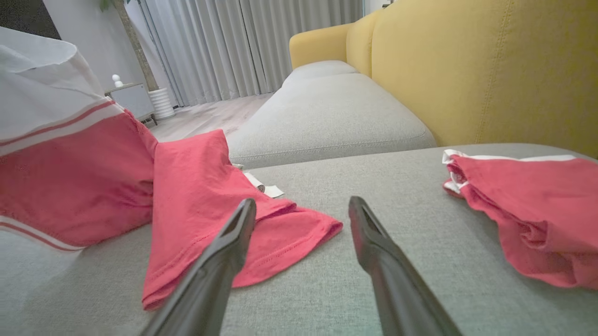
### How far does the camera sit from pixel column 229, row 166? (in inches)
around 10 in

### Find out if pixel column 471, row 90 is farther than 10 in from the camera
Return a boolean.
true

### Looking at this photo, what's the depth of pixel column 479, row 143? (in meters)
around 0.48 m

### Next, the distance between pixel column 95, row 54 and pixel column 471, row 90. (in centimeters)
around 339 cm

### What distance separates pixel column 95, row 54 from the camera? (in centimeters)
around 235 cm

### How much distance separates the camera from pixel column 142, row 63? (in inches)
around 109 in

